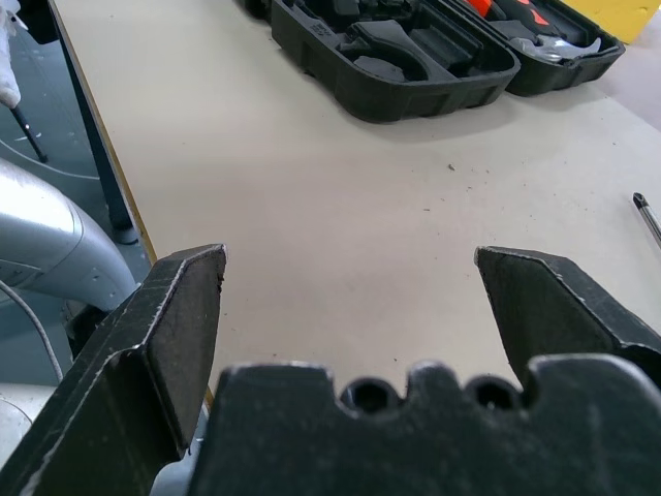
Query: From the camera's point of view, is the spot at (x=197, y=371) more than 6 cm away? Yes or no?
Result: yes
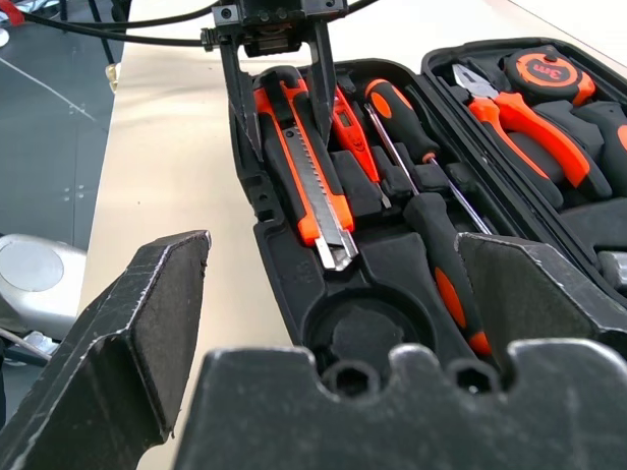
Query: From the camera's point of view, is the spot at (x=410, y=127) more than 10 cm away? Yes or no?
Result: yes
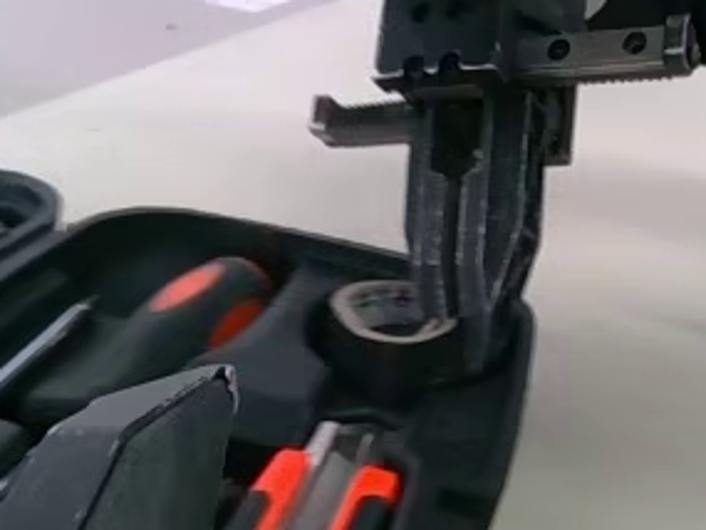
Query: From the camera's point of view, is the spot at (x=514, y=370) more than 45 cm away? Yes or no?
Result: no
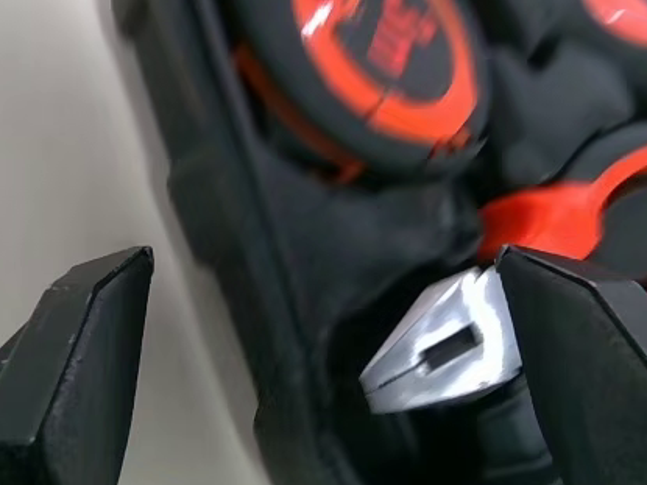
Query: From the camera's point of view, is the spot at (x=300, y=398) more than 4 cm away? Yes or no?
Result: yes
